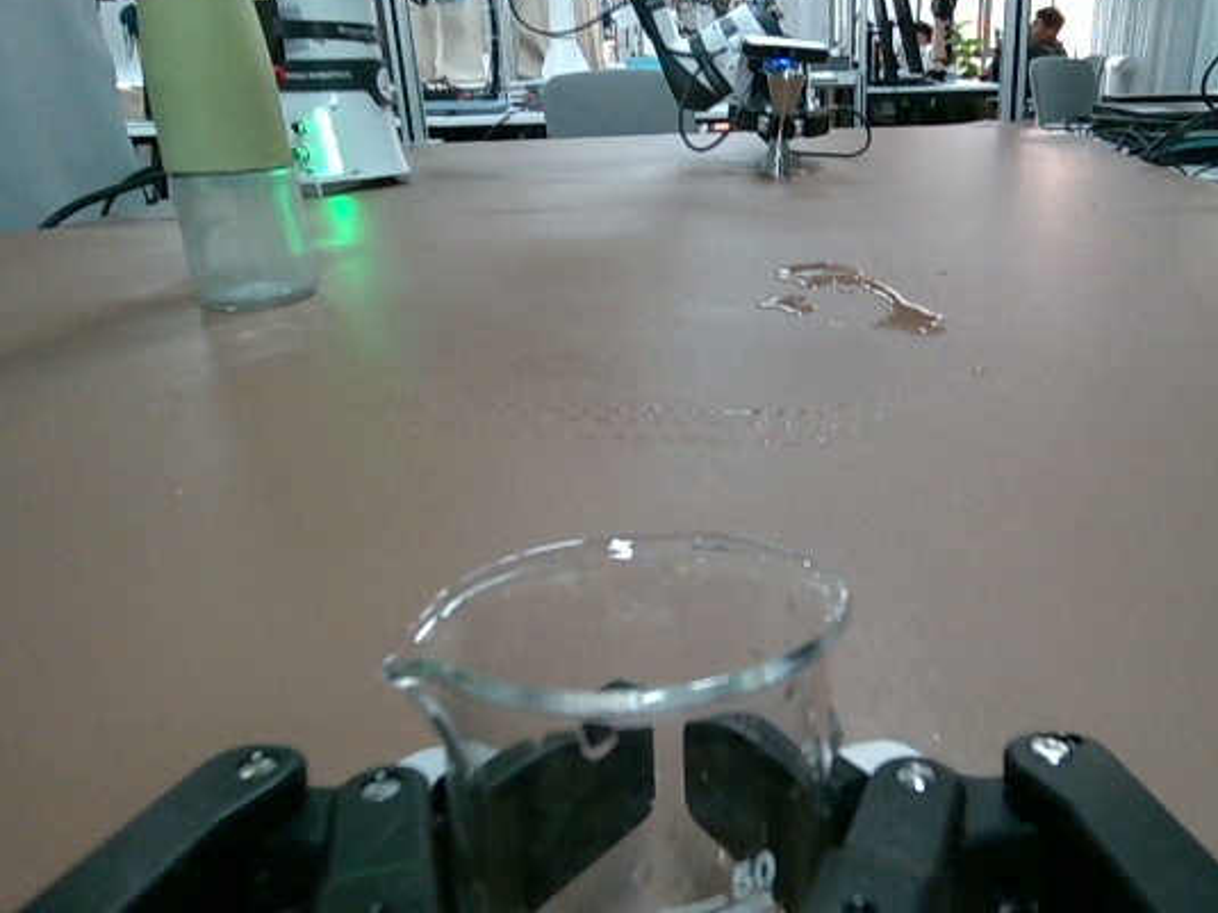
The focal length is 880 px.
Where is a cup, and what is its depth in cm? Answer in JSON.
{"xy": [670, 798], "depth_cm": 10.3}
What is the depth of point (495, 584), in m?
0.153
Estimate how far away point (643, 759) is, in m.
0.100
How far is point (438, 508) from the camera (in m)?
0.297
